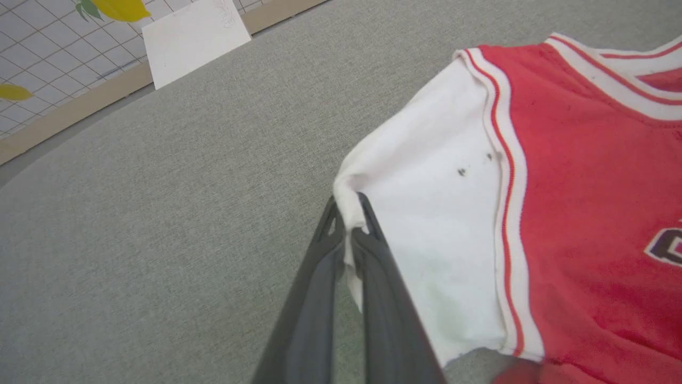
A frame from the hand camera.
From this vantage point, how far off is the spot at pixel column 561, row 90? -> 16.9 cm
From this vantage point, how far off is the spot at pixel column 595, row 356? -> 12.5 cm
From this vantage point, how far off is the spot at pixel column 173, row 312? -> 15.7 cm
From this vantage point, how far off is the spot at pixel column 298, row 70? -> 20.9 cm
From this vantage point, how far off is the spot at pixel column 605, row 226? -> 14.5 cm
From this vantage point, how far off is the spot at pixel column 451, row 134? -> 16.4 cm
